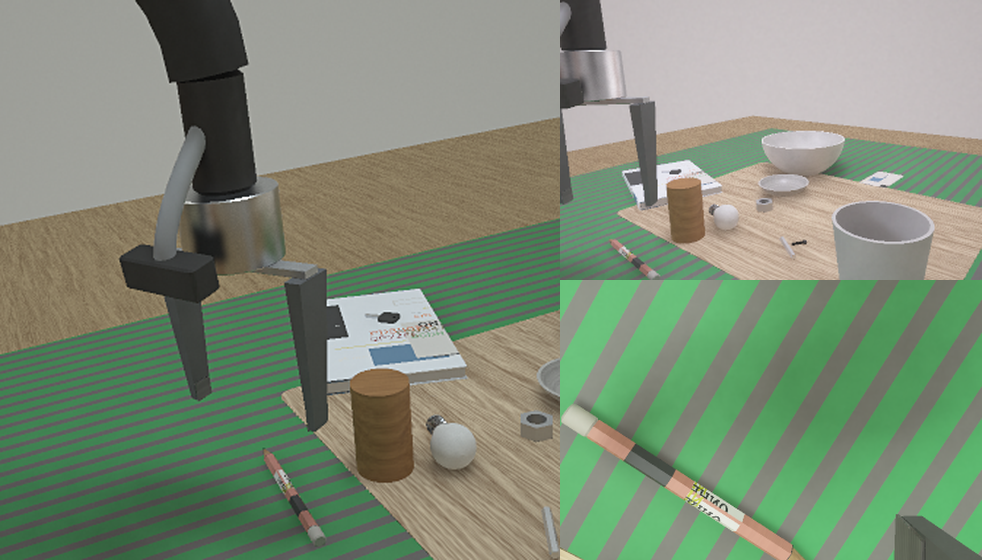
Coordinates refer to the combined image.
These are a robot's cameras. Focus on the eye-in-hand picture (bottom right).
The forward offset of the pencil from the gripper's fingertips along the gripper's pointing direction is 7.3 centimeters.
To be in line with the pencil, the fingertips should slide 1.3 centimeters to the left.
